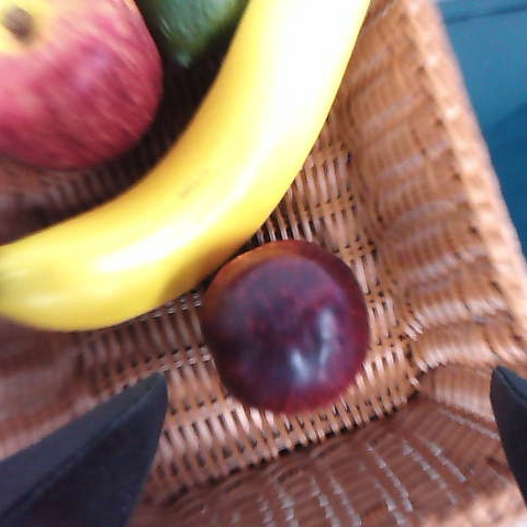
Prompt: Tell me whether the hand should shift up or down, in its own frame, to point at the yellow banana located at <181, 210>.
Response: Up.

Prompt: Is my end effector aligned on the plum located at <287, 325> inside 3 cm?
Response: Yep.

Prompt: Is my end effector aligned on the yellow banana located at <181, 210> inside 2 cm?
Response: Nope.

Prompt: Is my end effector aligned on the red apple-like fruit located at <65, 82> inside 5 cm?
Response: Nope.

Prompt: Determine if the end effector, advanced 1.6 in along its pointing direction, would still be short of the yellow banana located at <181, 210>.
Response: Yep.

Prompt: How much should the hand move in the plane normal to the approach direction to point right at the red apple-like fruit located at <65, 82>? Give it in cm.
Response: Left 8.0 cm, then up 6.9 cm.

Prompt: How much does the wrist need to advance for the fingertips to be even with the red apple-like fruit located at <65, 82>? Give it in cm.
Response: 5.3 cm.

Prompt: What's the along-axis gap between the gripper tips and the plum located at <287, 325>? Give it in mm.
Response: 31 mm.

